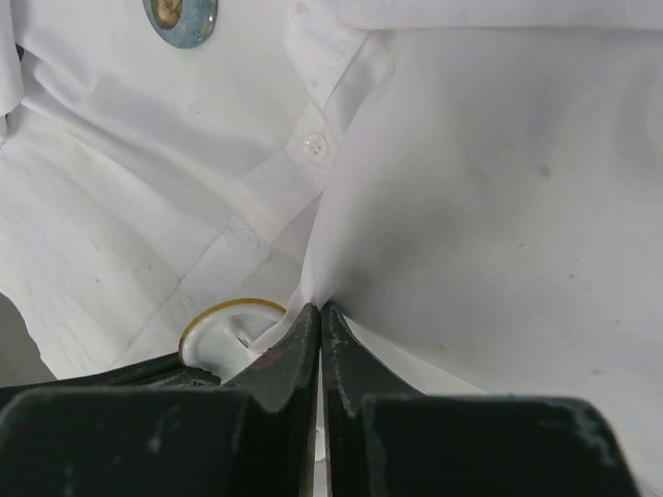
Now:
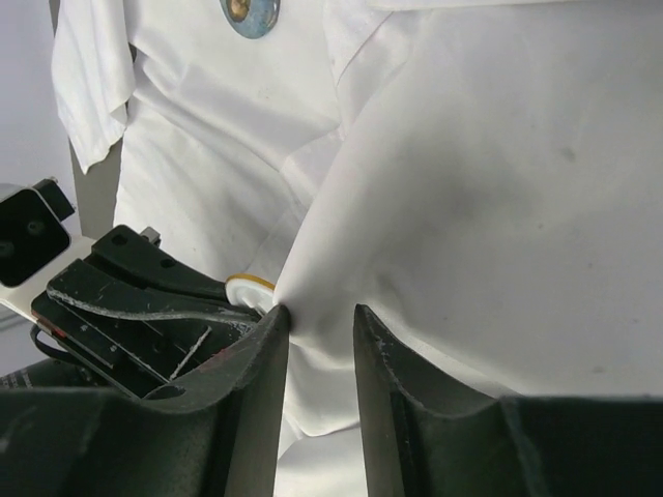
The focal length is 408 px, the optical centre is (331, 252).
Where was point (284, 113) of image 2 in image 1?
[219, 131]
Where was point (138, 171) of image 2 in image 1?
[22, 192]
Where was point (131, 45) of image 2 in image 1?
[18, 46]
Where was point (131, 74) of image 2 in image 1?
[18, 79]
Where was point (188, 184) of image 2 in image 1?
[91, 208]
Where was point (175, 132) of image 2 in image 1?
[77, 148]
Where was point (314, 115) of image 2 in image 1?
[255, 134]
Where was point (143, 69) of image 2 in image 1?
[34, 75]
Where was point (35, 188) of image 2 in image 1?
out of view
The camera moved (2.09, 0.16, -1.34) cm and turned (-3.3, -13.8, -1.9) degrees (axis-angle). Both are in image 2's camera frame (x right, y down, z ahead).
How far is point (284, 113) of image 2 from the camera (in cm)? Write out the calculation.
Match in image 1: (219, 131)
Lens distortion: small
With the camera's turn undone = (219, 131) rotated by (3.3, 13.8, 1.9) degrees = (323, 108)
Parallax in x = 323 - 284 = 39 px
Pixels from centre = 323 - 331 = -8 px
Depth = (focal length × move right - pixels from centre × move ahead) / parallax = (408 × 2.09 - (-8) × (-1.34)) / 39 = (852.72 - 10.72) / 39 = 842 / 39 = 21.6 cm
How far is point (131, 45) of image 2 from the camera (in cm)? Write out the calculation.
Match in image 1: (18, 46)
Lens distortion: small
With the camera's turn undone = (18, 46) rotated by (3.3, 13.8, 1.9) degrees = (152, 38)
Parallax in x = 152 - 131 = 21 px
Pixels from centre = 152 - 331 = -179 px
Depth = (focal length × move right - pixels from centre × move ahead) / parallax = (408 × 2.09 - (-179) × (-1.34)) / 21 = (852.72 - 239.86) / 21 = 612.86 / 21 = 29.2 cm
